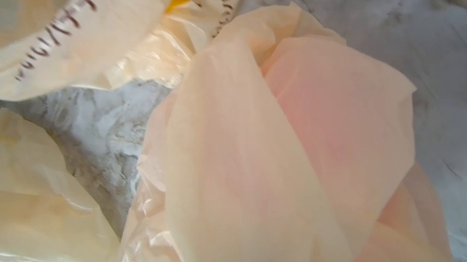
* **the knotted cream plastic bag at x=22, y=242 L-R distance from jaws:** 0.224 m left
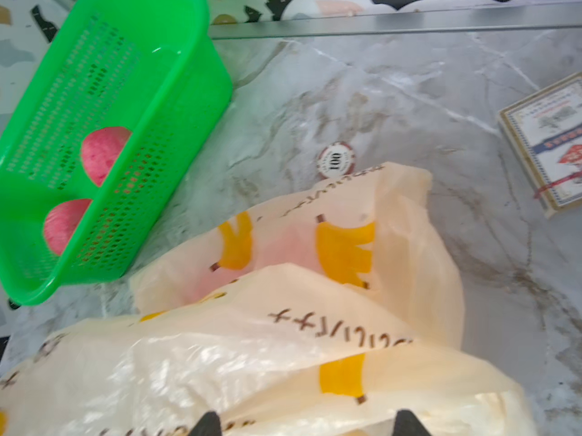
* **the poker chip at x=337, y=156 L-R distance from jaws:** 0.027 m right
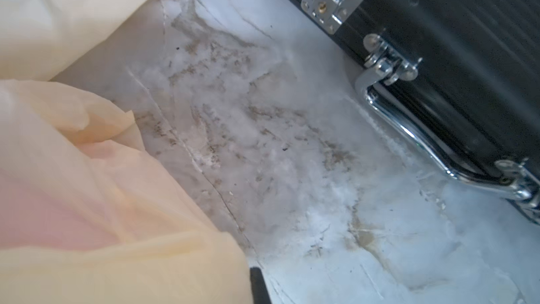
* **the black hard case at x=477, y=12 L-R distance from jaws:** 0.102 m right
